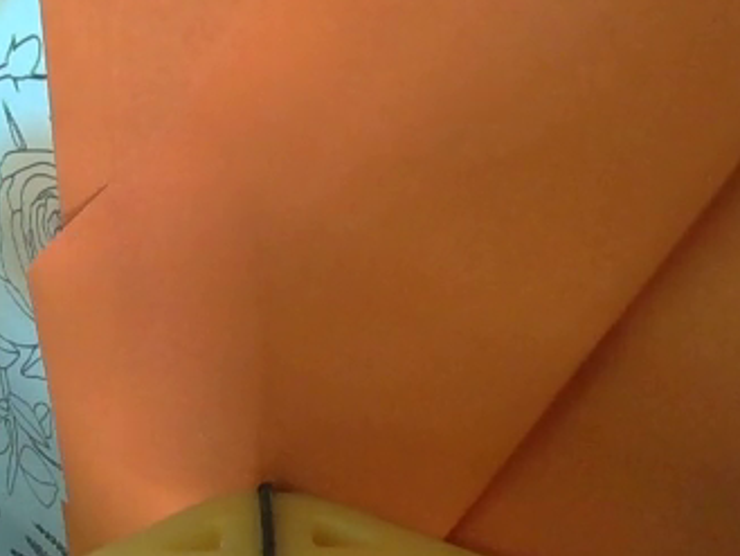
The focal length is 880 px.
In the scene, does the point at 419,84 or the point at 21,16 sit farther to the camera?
the point at 21,16

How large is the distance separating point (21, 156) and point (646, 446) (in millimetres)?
74

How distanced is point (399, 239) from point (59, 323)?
0.053 meters

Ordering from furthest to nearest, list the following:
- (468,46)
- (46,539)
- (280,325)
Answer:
1. (46,539)
2. (280,325)
3. (468,46)

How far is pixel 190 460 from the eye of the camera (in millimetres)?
98

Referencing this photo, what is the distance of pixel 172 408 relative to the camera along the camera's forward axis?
9.7 cm

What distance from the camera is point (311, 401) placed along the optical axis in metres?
0.083

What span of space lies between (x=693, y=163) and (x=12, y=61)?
0.073 metres

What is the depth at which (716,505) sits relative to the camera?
0.065 meters

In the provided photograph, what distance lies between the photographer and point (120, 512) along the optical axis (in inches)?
4.40

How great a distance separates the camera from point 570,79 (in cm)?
5.8

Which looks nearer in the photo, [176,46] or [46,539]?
[176,46]

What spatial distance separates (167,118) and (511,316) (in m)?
0.036

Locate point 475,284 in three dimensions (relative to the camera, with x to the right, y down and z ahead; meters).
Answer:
(0.008, 0.000, 0.068)

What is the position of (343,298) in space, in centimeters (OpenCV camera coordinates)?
(-0.2, 0.2, 7.6)

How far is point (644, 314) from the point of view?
0.062 metres

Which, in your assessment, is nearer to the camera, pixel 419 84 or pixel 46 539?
pixel 419 84

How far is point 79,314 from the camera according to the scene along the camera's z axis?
10.1 centimetres

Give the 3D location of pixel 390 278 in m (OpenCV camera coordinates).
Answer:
(0.001, 0.000, 0.072)

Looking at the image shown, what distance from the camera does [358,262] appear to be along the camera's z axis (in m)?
0.074

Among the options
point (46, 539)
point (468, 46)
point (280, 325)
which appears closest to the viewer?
point (468, 46)

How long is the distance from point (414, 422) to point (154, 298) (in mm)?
31
